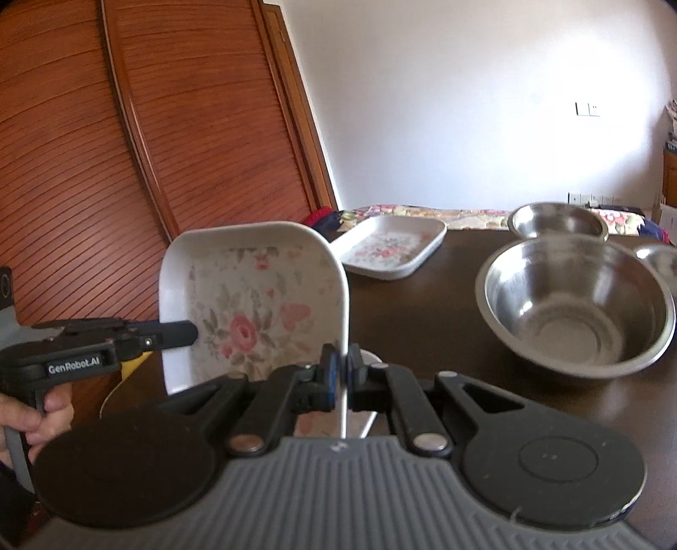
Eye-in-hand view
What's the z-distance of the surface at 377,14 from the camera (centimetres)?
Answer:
The surface at 377,14 sits about 154.3 cm away.
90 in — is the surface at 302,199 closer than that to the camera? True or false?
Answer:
True.
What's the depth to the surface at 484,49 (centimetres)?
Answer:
The surface at 484,49 sits about 139.8 cm away.
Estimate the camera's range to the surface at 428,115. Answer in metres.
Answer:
I'd say 1.846 m.
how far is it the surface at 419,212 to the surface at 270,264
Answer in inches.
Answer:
I get 54.5 in.
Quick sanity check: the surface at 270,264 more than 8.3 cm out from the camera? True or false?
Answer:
True.
